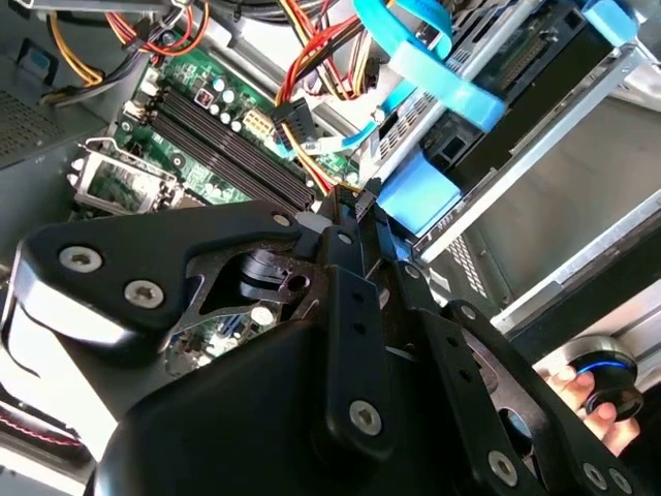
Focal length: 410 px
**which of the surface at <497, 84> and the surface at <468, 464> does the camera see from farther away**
Farther: the surface at <497, 84>

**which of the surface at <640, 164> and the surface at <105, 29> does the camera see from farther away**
Farther: the surface at <105, 29>

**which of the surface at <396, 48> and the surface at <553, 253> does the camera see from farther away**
Farther: the surface at <553, 253>

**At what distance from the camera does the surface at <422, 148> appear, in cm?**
The camera is 16.2 centimeters from the surface at <422, 148>.

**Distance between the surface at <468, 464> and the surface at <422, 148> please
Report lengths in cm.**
Best guess: 12.2 centimeters.

